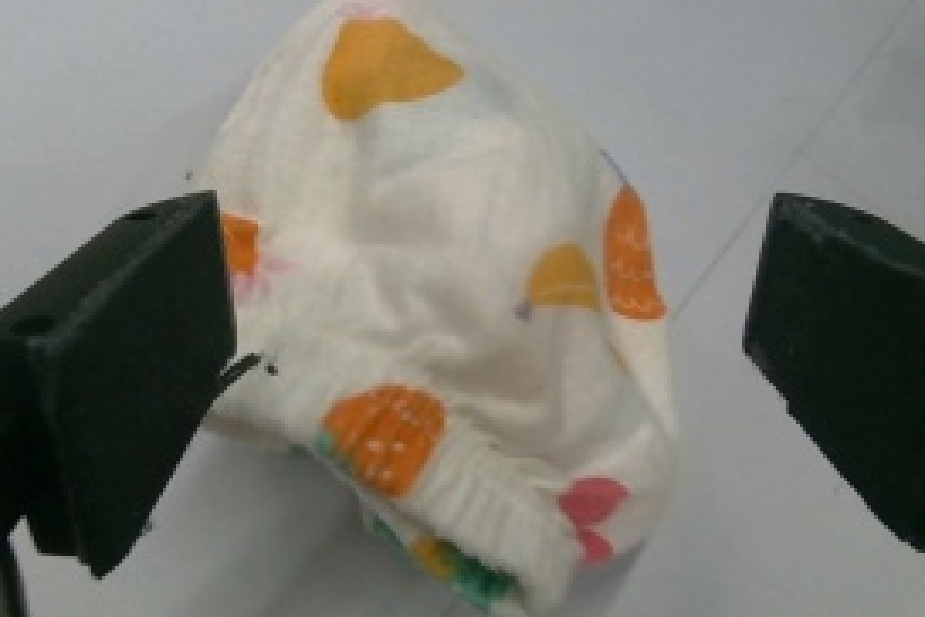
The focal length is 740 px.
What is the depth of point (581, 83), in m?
0.234
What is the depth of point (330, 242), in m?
0.137
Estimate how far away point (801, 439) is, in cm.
18.8
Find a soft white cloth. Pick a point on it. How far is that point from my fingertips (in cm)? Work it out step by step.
Where the fingertips would meet: at (502, 321), depth ≈ 11.2 cm
Soft white cloth: at (455, 310), depth ≈ 12.0 cm
Forward = object depth − fingertip depth = 12.0 − 11.2 = 0.8 cm
Right of the fingertips ≈ -0.7 cm
Down from the fingertips ≈ -0.2 cm
Straight-line distance = √(forward² + right² + down²) = √(0.8² + (-0.7)² + (-0.2)²) = 1.1 cm
